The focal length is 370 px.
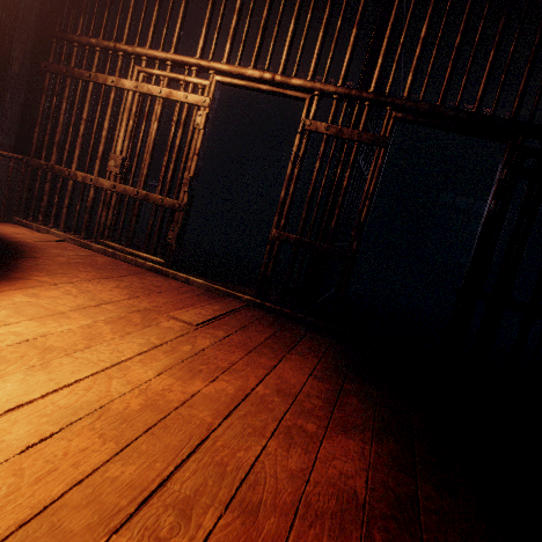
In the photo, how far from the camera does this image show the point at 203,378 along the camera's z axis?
2.28 meters

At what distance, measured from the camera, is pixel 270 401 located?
2199 mm

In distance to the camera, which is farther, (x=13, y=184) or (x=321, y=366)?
(x=13, y=184)

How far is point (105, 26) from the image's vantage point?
4.49 metres

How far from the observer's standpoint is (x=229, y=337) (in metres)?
3.02

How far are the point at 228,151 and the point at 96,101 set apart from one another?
3.14 metres

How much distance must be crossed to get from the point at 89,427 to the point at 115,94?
4.13 m

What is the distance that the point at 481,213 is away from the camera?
6886 mm

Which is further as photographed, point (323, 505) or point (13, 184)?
point (13, 184)

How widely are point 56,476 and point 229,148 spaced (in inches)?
305

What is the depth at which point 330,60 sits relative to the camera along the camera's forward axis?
3670 millimetres

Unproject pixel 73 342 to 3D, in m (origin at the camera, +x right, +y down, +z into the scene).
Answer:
(-1.16, 0.42, 2.34)

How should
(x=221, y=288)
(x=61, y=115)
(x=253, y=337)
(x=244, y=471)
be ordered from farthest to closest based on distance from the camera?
(x=61, y=115) → (x=221, y=288) → (x=253, y=337) → (x=244, y=471)

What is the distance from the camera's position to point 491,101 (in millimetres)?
6134

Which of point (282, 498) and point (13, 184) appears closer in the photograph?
point (282, 498)

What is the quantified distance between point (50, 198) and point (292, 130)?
4.80 m

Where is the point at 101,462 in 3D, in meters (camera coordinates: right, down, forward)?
(-0.62, 0.71, 1.48)

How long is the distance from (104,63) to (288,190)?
378 centimetres

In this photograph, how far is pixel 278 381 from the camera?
2.47 m

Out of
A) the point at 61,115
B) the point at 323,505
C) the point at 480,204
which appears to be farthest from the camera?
the point at 480,204

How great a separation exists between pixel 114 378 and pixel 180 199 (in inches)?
104

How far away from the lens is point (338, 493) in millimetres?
1568

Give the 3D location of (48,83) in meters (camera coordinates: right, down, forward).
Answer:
(-2.76, -2.35, 4.82)
